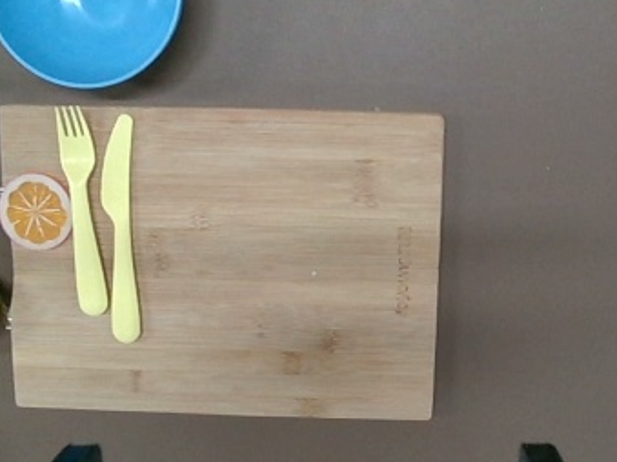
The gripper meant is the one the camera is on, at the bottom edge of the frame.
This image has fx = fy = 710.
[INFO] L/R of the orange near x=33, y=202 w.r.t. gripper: left
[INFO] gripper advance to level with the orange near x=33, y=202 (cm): 36.4
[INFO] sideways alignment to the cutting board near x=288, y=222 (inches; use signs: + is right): -1.6
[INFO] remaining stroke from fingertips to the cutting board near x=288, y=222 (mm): 364
